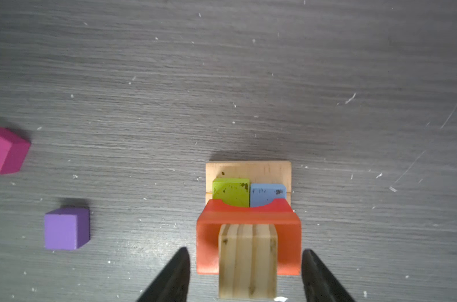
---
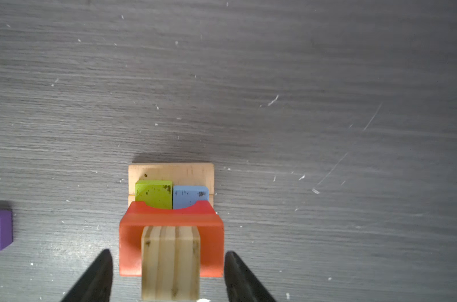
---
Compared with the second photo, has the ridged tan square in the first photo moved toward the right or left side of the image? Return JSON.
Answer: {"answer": "right"}
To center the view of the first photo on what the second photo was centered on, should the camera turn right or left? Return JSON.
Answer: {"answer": "right"}
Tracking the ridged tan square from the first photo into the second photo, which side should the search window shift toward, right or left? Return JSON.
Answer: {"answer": "left"}
